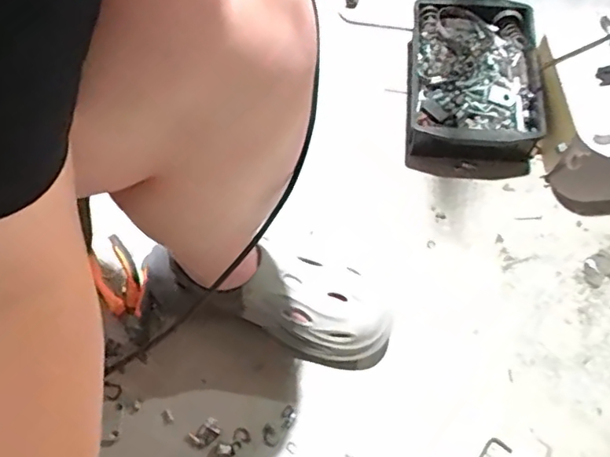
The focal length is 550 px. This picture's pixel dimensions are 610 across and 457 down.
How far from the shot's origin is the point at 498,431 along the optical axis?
607mm

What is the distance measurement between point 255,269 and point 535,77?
469 mm

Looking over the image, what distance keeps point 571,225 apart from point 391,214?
24.0 cm

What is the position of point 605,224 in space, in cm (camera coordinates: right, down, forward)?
(39.9, -0.6, 70.5)

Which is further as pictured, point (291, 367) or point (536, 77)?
point (536, 77)

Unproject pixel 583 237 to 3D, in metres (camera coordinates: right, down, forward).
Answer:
(0.368, 0.012, 0.702)

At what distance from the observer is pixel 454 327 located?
657mm

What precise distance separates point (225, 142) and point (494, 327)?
1.661 feet

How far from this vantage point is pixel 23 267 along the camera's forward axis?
0.22 metres

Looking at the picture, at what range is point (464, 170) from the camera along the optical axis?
758 mm

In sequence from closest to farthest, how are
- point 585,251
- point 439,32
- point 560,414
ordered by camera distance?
point 560,414 → point 585,251 → point 439,32

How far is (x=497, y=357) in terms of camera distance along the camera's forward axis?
0.64 meters

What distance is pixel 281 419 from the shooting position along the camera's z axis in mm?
627

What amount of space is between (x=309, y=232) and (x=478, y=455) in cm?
33.9

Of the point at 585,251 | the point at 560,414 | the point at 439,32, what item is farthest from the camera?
the point at 439,32

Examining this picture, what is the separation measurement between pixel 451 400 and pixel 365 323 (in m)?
0.15

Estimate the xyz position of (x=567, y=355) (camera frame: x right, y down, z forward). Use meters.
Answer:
(0.317, 0.153, 0.641)

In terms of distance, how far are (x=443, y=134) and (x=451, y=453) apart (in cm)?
39.0

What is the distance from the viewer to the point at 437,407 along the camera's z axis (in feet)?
2.04

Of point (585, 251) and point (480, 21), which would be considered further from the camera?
point (480, 21)

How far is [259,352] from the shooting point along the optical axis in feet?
2.18

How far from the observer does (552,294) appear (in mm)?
675

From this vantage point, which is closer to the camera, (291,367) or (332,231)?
(291,367)
